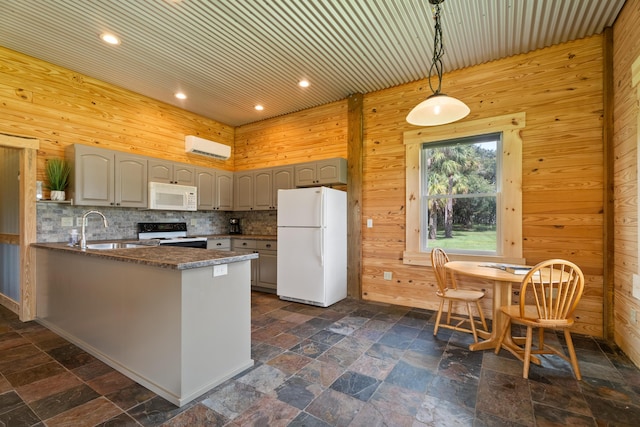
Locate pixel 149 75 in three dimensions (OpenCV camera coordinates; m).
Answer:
(-2.17, -1.76, 3.72)

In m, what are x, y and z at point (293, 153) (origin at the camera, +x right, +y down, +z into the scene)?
(-0.46, -1.03, 5.03)

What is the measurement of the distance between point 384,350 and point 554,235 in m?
2.17

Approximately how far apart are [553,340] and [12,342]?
16.6ft

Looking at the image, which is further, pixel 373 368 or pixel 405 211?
pixel 405 211

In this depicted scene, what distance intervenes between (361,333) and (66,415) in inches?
89.6

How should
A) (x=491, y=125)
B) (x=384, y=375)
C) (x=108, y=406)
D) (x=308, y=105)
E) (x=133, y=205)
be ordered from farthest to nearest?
(x=308, y=105)
(x=133, y=205)
(x=491, y=125)
(x=384, y=375)
(x=108, y=406)

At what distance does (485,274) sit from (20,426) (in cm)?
320

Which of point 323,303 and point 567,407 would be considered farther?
point 323,303

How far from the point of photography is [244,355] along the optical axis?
2.26 m

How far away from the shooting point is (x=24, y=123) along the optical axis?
3312mm

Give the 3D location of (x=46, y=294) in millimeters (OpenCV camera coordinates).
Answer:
(-2913, 863, 3111)

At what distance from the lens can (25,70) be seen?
3.32 m

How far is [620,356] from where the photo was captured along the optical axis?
246 centimetres

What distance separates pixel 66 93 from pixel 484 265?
17.1ft

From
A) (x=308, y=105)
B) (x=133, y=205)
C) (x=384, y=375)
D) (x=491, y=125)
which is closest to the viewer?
(x=384, y=375)

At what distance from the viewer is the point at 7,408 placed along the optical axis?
69.9 inches

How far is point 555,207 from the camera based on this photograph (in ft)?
10.00

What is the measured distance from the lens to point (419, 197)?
3.80 metres

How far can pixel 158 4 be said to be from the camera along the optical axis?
2494 mm

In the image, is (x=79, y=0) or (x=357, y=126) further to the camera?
(x=357, y=126)

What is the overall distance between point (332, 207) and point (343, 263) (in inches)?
33.8

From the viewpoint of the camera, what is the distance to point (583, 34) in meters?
2.89
